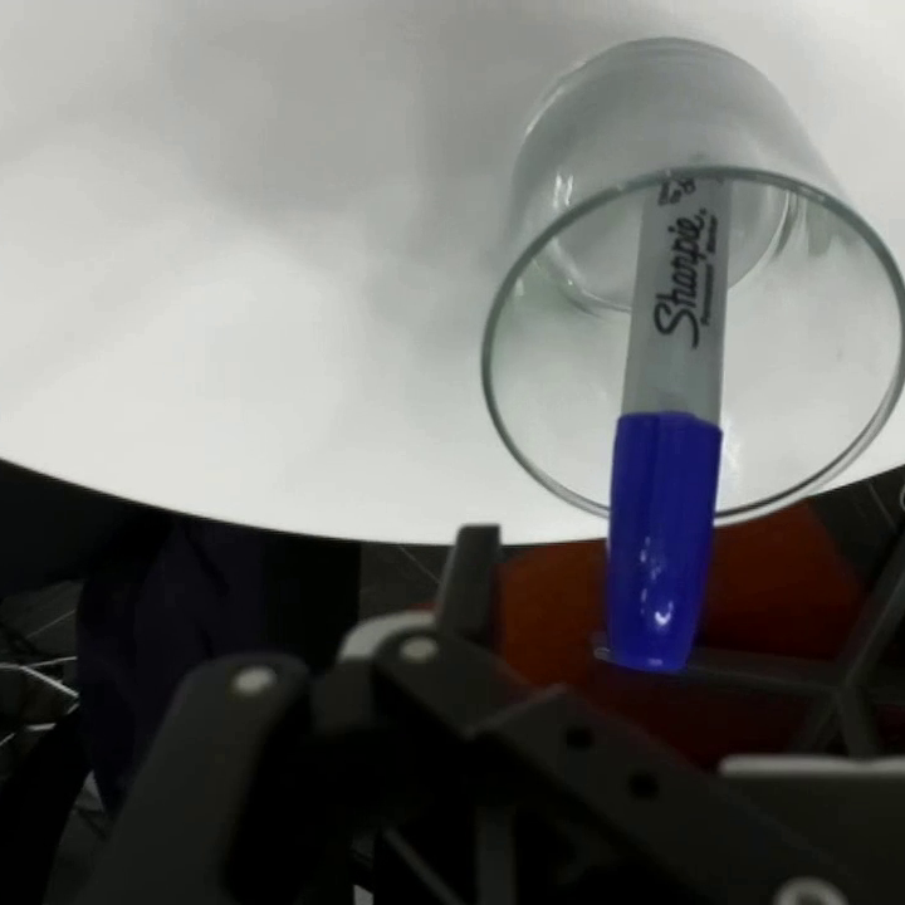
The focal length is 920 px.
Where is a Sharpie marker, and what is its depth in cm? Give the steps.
Position in the image: (670, 438)
Edges: (619, 419), (719, 428)
Span in pixels = √((719 - 619)² + (428 - 419)²) = 100 px
True span ≈ 2.1 cm
Depth = focal length · true span / span in pixels = 920 · 2.1 / 100 = 19.3 cm
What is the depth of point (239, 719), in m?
0.100
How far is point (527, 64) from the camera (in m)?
0.228
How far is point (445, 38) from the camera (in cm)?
22.4
